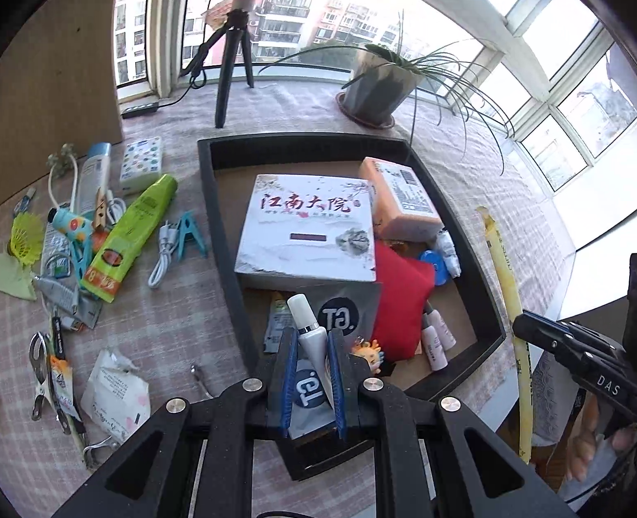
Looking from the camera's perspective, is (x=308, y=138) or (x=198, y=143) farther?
(x=308, y=138)

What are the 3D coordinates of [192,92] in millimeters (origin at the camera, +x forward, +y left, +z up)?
(336, 220, 298)

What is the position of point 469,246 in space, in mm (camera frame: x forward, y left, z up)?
(308, -212, 19)

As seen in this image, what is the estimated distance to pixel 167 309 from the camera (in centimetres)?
20.5

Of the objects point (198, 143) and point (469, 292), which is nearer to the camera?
point (198, 143)

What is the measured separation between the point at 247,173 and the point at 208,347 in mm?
208

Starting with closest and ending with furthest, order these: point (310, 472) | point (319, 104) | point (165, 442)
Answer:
1. point (165, 442)
2. point (310, 472)
3. point (319, 104)

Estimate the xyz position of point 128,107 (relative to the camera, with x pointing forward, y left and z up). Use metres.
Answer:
(0.283, 0.325, 0.268)

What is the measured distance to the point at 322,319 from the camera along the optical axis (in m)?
0.206

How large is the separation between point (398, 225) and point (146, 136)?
36.9cm

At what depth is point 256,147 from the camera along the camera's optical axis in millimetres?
278

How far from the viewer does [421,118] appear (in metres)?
0.543

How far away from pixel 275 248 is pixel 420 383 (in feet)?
0.694

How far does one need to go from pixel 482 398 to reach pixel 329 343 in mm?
332

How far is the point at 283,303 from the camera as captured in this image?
224 mm

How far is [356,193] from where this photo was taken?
24.6 centimetres

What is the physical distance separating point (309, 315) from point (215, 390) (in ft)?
0.461

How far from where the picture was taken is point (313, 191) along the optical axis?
0.803 ft

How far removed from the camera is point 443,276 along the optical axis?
0.295m

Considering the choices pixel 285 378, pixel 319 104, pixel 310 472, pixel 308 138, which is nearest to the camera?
pixel 285 378

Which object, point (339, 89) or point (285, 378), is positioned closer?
point (285, 378)

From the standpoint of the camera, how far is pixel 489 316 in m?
0.287

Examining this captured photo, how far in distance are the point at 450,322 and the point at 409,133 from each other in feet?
1.297
